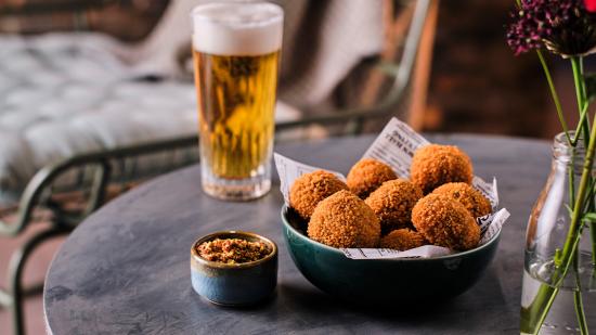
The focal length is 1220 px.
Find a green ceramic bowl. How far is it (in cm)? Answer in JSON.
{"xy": [384, 270], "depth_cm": 76.9}
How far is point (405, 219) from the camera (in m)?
0.811
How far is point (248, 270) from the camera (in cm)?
80.5
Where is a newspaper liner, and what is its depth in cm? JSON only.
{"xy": [400, 160], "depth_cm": 91.6}
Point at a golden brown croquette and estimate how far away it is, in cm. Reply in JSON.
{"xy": [345, 222], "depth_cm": 77.5}
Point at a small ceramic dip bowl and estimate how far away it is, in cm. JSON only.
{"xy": [234, 273], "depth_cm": 80.4}
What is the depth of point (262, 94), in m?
1.044
